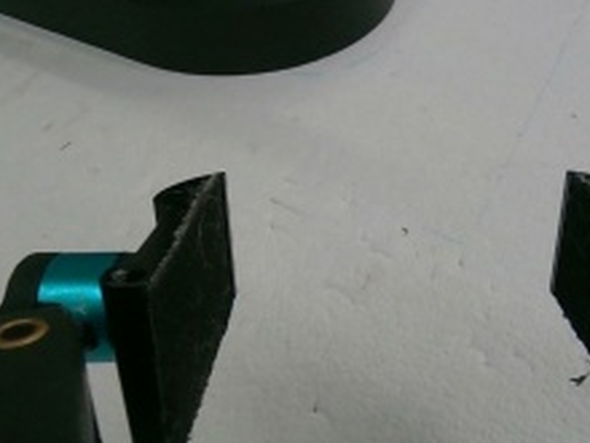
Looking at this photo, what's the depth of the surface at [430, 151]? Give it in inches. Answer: 8.3 inches
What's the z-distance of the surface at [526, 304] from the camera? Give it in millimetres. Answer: 165 millimetres
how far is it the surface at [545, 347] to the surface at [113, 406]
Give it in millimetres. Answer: 117 millimetres
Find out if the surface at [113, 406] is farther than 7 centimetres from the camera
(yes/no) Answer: yes
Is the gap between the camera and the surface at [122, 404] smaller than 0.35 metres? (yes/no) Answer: yes
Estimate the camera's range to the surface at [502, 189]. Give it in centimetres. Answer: 19.5 centimetres
